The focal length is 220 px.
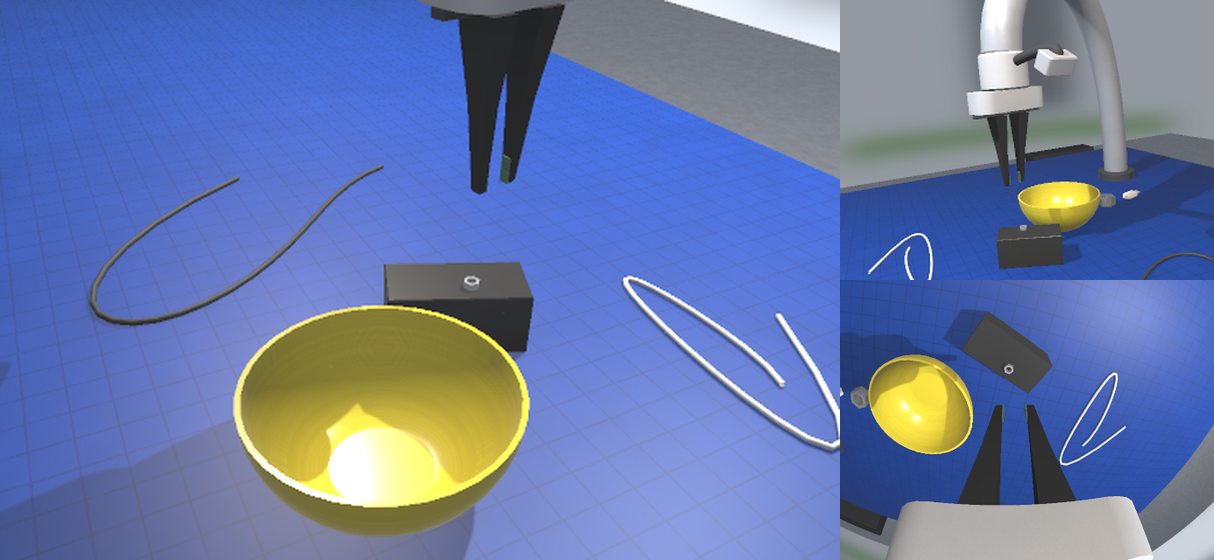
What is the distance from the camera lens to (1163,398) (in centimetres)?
34.0

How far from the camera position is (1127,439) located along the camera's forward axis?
391 mm

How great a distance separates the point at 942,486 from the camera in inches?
17.59

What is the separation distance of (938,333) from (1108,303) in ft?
0.748

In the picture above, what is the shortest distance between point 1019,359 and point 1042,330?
60 millimetres

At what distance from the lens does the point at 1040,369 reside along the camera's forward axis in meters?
0.247

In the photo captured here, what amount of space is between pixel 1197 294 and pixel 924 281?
40.2cm

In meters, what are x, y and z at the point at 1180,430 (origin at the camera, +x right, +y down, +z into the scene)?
(0.328, 0.033, 0.393)

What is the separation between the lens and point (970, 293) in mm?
228

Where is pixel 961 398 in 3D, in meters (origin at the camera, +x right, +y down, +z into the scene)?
(-0.093, -0.029, 0.300)

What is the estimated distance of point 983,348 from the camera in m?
0.228

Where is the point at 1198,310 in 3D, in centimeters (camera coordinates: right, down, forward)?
(28.1, -16.3, 24.4)

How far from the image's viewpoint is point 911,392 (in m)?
0.300

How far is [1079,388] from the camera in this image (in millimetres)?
318

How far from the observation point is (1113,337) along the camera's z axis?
0.272 metres
